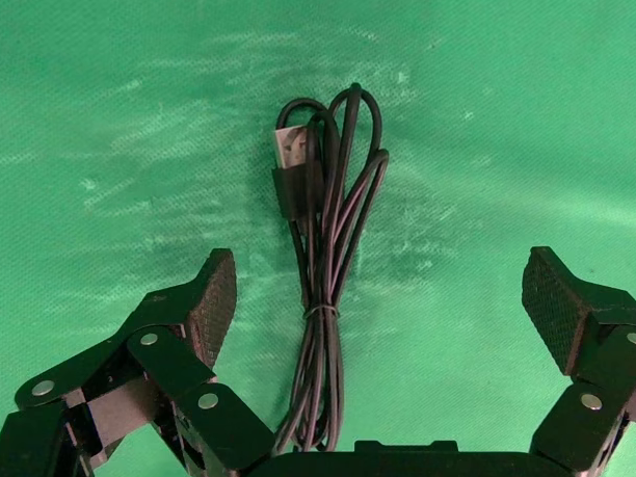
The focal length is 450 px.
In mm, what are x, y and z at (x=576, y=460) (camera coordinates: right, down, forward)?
(40, 34, 66)

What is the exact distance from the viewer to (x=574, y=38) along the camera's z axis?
0.168 metres

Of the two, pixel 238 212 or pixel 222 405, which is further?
pixel 238 212

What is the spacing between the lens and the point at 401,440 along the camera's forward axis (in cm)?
20.0

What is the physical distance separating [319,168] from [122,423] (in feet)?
0.325

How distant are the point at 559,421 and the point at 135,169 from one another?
5.73 inches

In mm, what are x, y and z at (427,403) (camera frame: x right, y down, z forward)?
(49, 73, 198)

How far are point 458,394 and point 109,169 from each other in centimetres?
16.8

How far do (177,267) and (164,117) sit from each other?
5.3 centimetres

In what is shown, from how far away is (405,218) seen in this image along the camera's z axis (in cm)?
17.6

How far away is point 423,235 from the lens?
17.9cm

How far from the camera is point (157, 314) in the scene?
11.2cm

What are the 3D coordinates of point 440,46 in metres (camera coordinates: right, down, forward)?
(0.045, -0.071, 0.163)

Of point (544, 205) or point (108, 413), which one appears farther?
point (544, 205)

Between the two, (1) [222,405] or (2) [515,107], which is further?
(2) [515,107]

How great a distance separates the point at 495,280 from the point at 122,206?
0.148 m

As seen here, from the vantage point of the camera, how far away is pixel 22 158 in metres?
0.155

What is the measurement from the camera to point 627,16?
0.553 feet

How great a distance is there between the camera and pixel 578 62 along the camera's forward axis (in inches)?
6.73

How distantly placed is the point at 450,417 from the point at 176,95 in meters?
0.174

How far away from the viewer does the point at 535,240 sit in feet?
0.612
